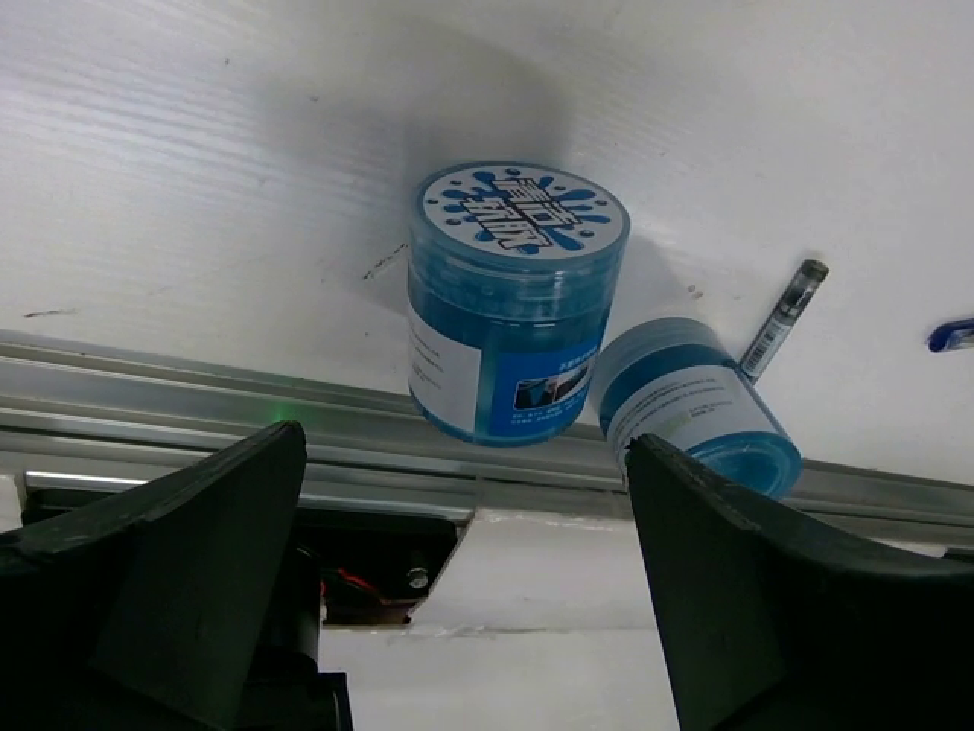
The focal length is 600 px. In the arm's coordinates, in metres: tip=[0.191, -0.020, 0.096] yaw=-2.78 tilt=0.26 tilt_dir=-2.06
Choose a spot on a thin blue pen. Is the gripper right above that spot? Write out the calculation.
Thin blue pen: pixel (951, 332)
Where the gripper would land: (445, 358)
Gap right in the image: about 0.254 m
Gap up in the image: about -0.065 m (measured in the arm's xy plane; from this camera angle, the point appears above the landing spot)
Image right, in the arm's axes = (cos(yaw), sin(yaw)) = (cos(-2.78), sin(-2.78)) = (-0.935, -0.354)
Image up, in the arm's axes = (-sin(yaw), cos(yaw)) = (0.354, -0.935)
Move = gap right * image right + gap up * image up = 0.254 * (-0.935, -0.354) + (-0.065) * (0.354, -0.935) = (-0.261, -0.029) m
Target = tip + move = (0.191, -0.020) + (-0.261, -0.029) = (-0.070, -0.049) m
Distance to move = sqrt((-0.261)^2 + (-0.029)^2) = 0.263 m
Lined up (within 0.02 m)? 0.263 >= 0.02, so no
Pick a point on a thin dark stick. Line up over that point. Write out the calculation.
Thin dark stick: pixel (784, 317)
Where the gripper would land: (445, 358)
Gap right in the image: about 0.154 m
Gap up in the image: about -0.041 m (measured in the arm's xy plane; from this camera angle, the point appears above the landing spot)
Image right, in the arm's axes = (cos(yaw), sin(yaw)) = (cos(-2.78), sin(-2.78)) = (-0.935, -0.354)
Image up, in the arm's axes = (-sin(yaw), cos(yaw)) = (0.354, -0.935)
Move = gap right * image right + gap up * image up = 0.154 * (-0.935, -0.354) + (-0.041) * (0.354, -0.935) = (-0.159, -0.016) m
Target = tip + move = (0.191, -0.020) + (-0.159, -0.016) = (0.032, -0.036) m
Distance to move = sqrt((-0.159)^2 + (-0.016)^2) = 0.160 m
Lined up before the move (within 0.02 m)? 0.160 >= 0.02, so no
